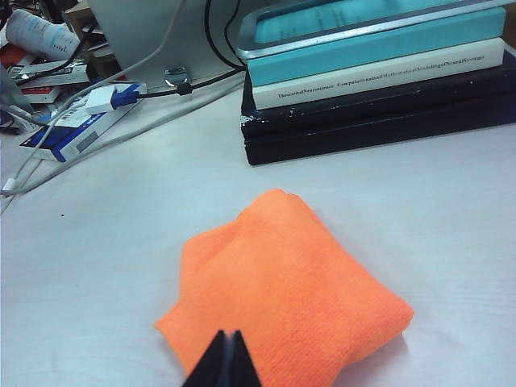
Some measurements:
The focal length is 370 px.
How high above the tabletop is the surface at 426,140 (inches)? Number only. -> 0.0
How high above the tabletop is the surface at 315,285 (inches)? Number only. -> 2.0
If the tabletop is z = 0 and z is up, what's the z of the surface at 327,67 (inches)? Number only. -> 3.0
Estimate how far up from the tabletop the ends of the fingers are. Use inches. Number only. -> 6.3
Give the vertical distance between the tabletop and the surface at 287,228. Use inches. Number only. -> 2.2
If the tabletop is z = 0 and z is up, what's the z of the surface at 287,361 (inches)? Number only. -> 1.8
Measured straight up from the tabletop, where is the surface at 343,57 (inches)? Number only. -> 3.2
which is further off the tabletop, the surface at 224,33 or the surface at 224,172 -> surface at 224,33
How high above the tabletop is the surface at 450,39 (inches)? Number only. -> 3.1
